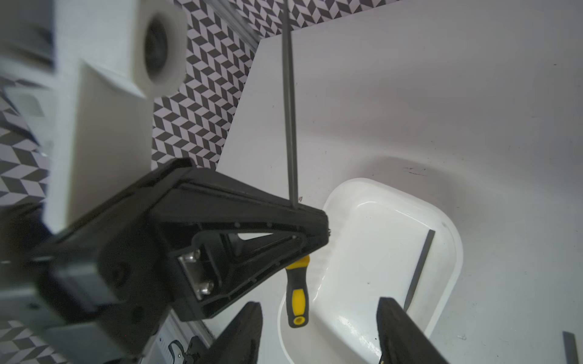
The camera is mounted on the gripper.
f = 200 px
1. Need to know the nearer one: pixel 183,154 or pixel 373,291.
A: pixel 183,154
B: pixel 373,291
B
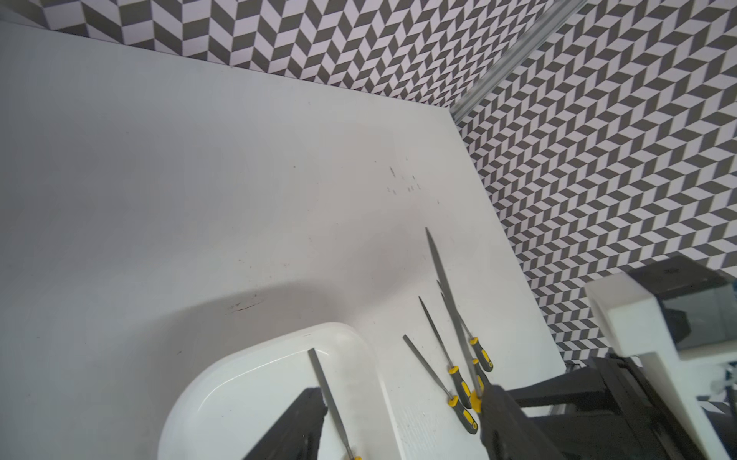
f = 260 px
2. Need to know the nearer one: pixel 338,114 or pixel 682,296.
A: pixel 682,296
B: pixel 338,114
A
